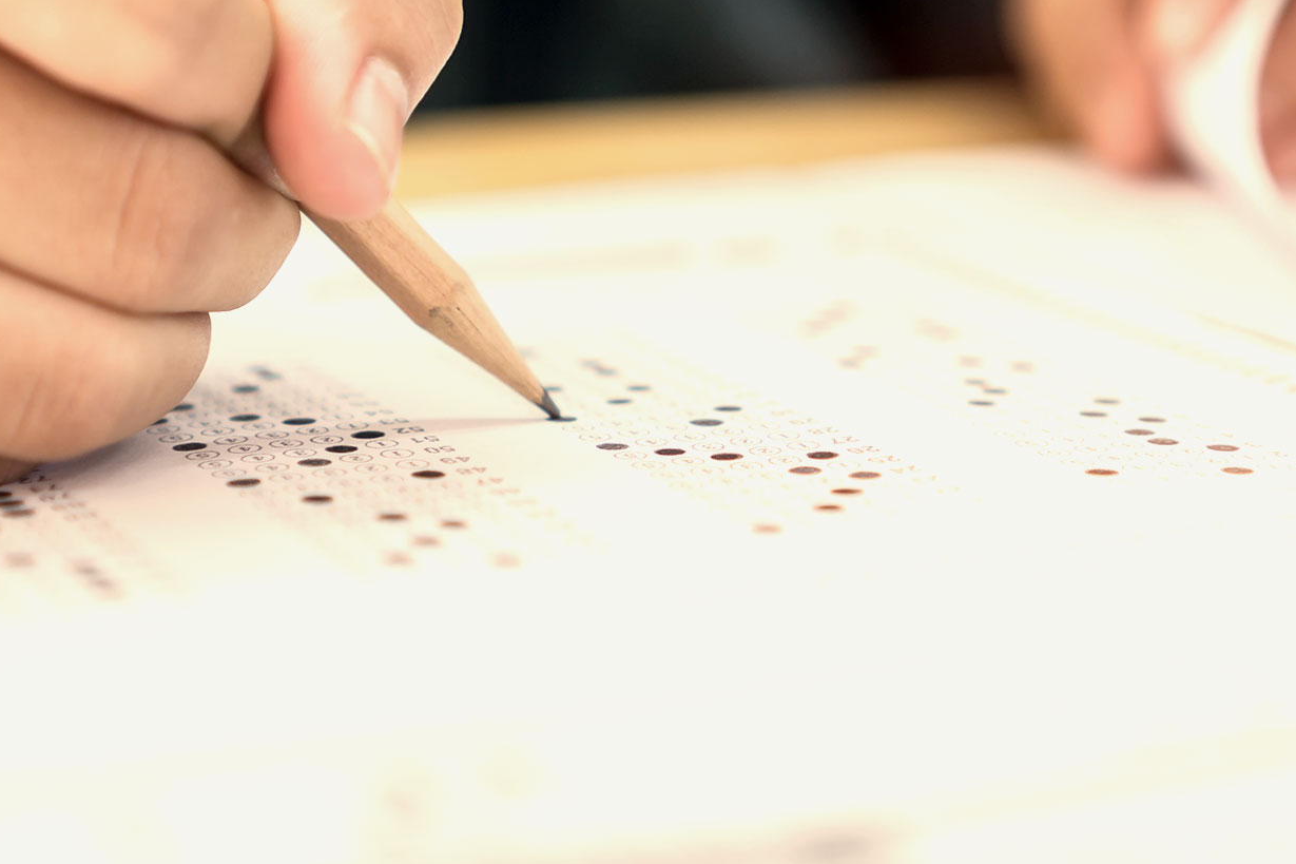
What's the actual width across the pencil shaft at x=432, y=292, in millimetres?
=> Maybe 8 millimetres.
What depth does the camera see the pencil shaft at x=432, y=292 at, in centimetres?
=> Depth: 27.9 centimetres.
